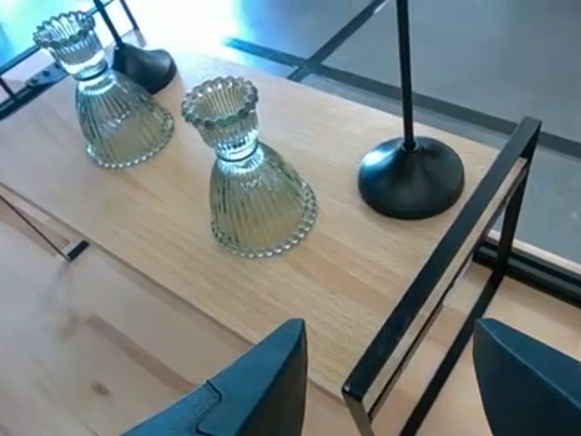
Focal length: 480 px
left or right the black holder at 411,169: right
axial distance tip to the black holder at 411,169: 0.20 metres
